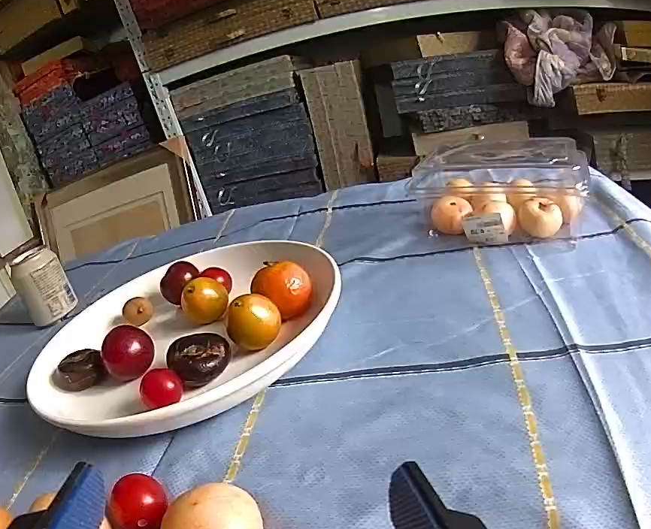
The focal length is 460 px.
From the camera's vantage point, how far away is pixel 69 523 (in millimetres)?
76

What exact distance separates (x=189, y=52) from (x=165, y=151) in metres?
0.33

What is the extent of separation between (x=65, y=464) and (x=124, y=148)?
1.48 m

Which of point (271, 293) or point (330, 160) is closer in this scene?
point (271, 293)

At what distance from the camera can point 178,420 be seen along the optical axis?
0.23 m

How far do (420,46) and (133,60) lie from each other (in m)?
1.00

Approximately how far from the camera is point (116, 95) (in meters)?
1.44

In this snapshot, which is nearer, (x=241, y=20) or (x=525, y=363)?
(x=525, y=363)

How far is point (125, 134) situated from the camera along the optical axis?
149.0 cm

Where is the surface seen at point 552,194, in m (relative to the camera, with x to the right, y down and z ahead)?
(0.217, -0.074, 0.402)

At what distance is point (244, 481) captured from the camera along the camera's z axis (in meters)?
0.22

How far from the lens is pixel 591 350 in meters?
0.25

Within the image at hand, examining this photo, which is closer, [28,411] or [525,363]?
[525,363]

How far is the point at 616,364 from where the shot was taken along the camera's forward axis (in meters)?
0.23

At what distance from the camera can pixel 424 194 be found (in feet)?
1.51

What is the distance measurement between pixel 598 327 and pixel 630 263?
105mm

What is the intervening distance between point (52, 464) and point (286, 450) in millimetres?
170

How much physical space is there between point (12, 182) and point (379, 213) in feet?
5.05

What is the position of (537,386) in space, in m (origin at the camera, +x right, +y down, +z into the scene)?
(0.123, 0.063, 0.236)

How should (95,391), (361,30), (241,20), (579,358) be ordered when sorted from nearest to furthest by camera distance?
(579,358) < (95,391) < (241,20) < (361,30)

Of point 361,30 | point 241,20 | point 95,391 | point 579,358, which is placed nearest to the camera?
point 579,358

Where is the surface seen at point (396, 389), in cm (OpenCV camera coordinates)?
(4.3, 7.2, 26.2)

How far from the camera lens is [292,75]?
1324 mm
